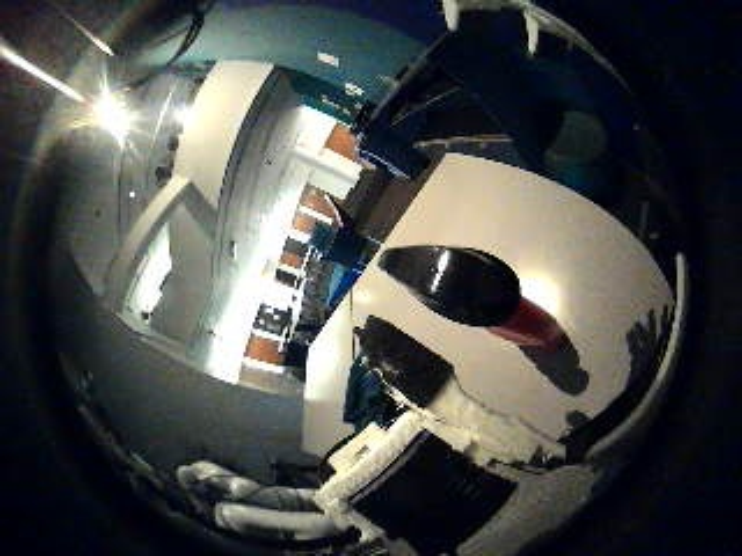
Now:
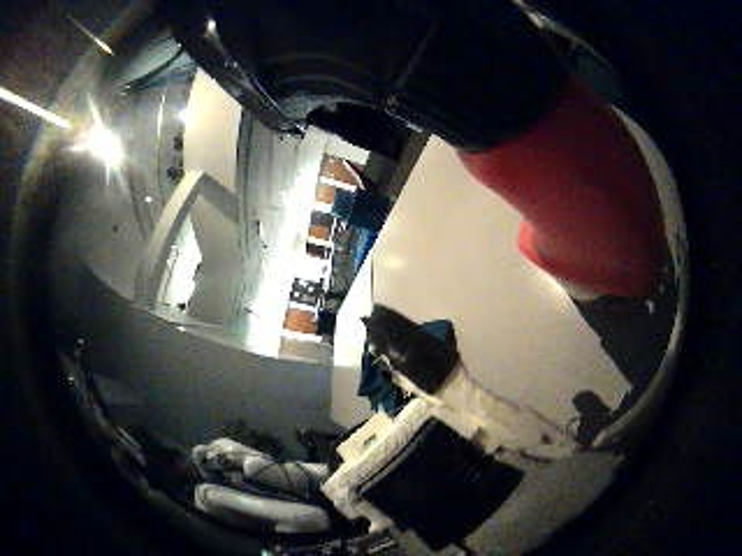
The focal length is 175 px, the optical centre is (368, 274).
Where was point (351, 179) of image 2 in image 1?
[329, 212]
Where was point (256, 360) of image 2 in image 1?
[217, 385]
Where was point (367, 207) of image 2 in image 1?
[348, 242]
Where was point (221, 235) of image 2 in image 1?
[195, 248]
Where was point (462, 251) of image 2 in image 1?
hidden
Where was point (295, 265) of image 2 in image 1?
[263, 290]
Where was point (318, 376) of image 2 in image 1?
[284, 408]
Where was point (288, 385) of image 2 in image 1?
[253, 415]
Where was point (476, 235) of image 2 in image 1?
hidden
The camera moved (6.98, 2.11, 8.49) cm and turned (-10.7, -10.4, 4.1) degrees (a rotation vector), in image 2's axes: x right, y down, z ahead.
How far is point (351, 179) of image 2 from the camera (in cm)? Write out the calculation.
Match in image 1: (329, 212)
Lens distortion: too large to triangulate
Estimated depth ≈ 592.4 cm
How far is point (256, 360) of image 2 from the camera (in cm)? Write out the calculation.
Match in image 1: (217, 385)
Lens distortion: too large to triangulate
Estimated depth ≈ 179.2 cm
